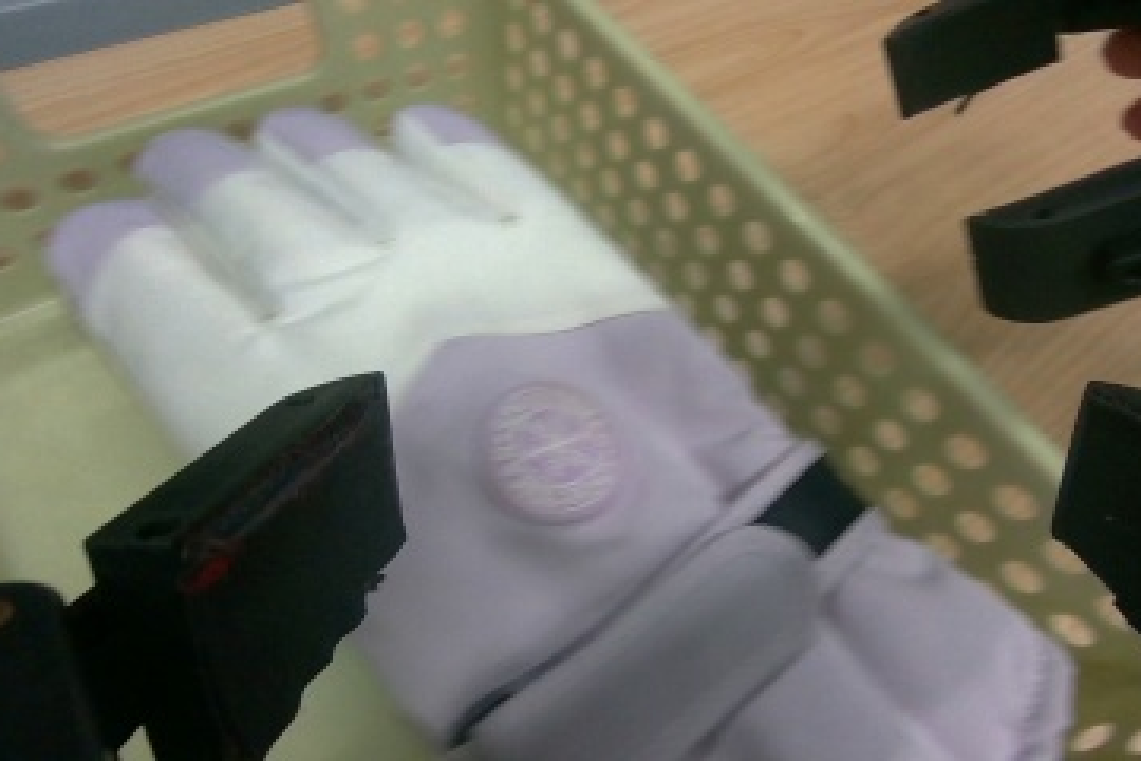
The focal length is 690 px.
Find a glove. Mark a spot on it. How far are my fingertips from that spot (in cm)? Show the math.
Where the fingertips would meet: pixel (721, 426), depth ~ 11.4 cm
Glove: pixel (324, 258), depth ~ 15.1 cm
Forward = object depth - fingertip depth = 15.1 - 11.4 = 3.7 cm
Right of the fingertips ~ -8.4 cm
Down from the fingertips ~ -3.5 cm
Total distance = sqrt(forward**2 + right**2 + down**2) = sqrt(3.7**2 + (-8.4)**2 + (-3.5)**2) = 9.8 cm
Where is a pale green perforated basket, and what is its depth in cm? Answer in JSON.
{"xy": [530, 61], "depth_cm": 22.9}
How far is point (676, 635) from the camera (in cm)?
12.9
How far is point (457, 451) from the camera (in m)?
0.13
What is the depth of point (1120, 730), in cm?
14.3
